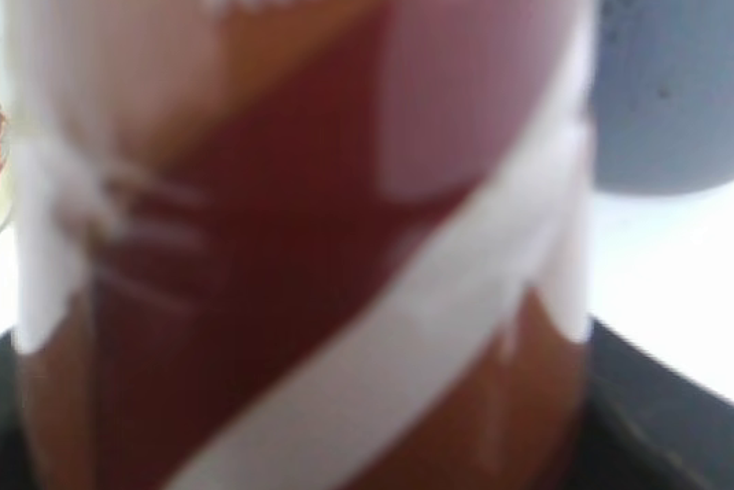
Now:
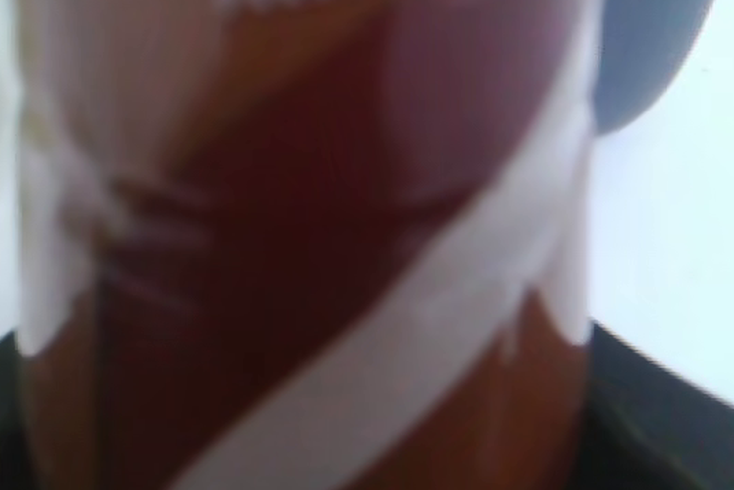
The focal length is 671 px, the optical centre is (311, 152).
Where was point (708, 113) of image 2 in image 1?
out of view
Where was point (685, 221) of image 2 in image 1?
out of view
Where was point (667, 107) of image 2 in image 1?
out of view
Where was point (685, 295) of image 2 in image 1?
out of view
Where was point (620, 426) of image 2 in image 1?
on the gripper
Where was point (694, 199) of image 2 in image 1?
out of view
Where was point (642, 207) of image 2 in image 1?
out of view
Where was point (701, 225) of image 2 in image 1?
out of view
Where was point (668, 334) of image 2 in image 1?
out of view
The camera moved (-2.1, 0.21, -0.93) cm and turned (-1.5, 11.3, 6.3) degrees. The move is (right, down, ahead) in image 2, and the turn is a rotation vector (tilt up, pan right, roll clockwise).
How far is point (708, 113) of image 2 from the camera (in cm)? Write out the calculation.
Same point in image 1: out of view, so can't triangulate
Depth by eye ≈ 20.7 cm
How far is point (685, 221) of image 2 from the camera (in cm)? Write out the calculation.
Same point in image 1: out of view, so can't triangulate
Depth by eye ≈ 17.8 cm
